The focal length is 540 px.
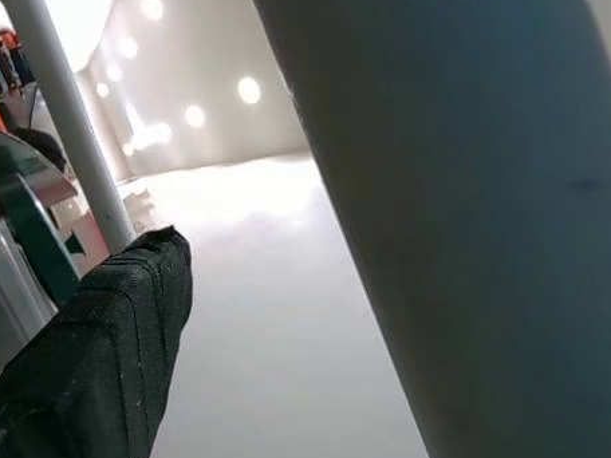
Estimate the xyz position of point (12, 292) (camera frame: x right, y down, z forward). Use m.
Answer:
(-0.438, 0.095, 0.796)

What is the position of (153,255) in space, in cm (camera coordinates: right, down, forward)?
(-2.6, 0.4, 9.2)

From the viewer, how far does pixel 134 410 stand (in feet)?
0.251

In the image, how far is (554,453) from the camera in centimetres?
7.3

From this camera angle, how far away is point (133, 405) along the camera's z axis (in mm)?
76

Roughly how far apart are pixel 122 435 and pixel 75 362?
0.015 m

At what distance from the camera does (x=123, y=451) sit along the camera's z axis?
7.3cm

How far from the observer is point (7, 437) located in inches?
2.27

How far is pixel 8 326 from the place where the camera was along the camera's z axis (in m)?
0.803

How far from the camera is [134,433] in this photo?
7.7cm

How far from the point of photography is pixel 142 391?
0.079m

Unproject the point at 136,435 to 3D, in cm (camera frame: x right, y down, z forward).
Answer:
(-2.4, 2.9, 7.7)

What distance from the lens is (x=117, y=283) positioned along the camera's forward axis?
0.261 ft
